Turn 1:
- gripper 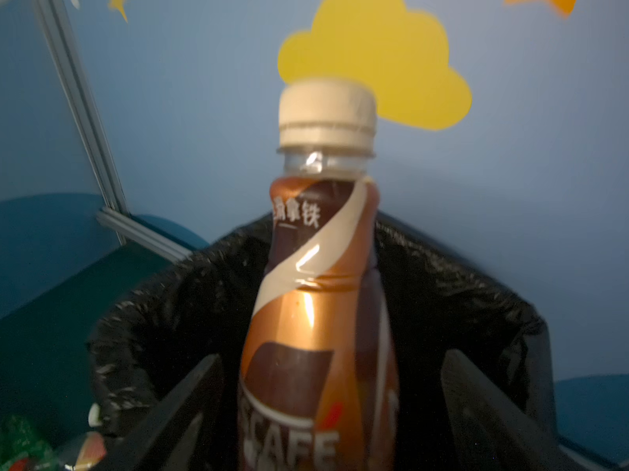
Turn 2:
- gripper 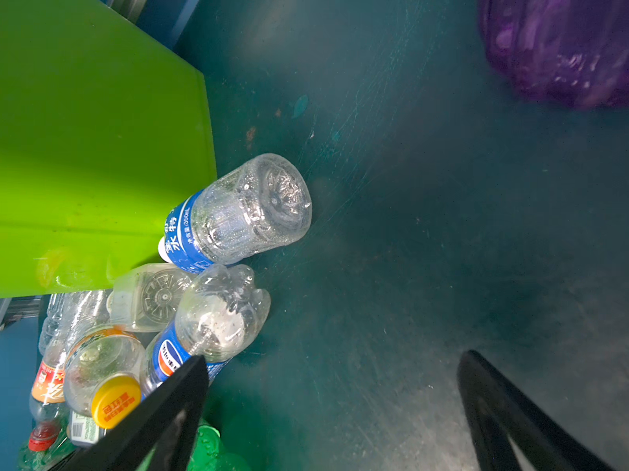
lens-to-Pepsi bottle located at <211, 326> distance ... 19.1 cm.
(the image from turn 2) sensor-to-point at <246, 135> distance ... 28.0 cm.
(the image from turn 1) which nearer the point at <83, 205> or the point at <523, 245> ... The point at <523, 245>.
